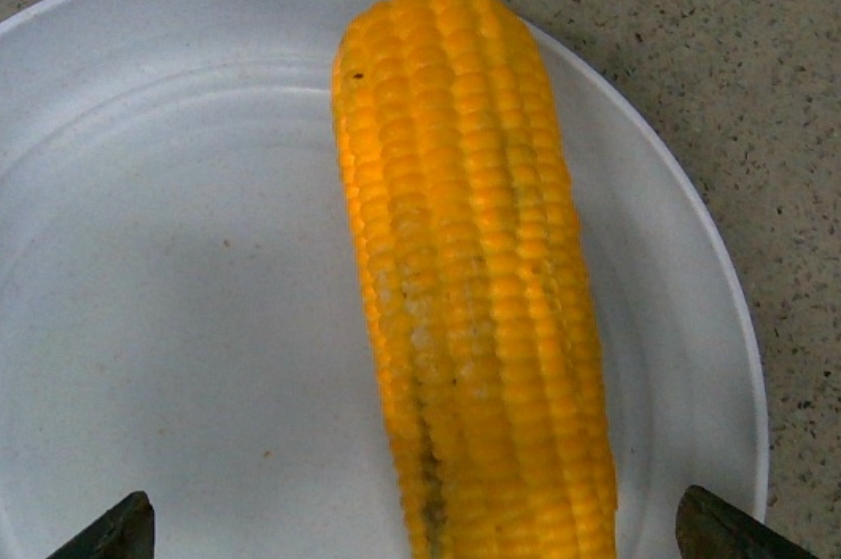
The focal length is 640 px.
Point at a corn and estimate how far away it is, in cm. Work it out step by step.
Pixel: (465, 226)
Edge pixels: (377, 375), (596, 337)
Apparent size = √((596 - 377)² + (375 - 337)²) = 222 px
True size ≈ 4.5 cm
Distance = focal length × true size / apparent size = 640 × 4.5 / 222 = 13.0 cm
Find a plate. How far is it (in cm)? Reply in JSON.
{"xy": [104, 289], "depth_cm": 16.3}
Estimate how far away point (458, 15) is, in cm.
12.8
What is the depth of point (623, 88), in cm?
18.4
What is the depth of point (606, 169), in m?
0.153
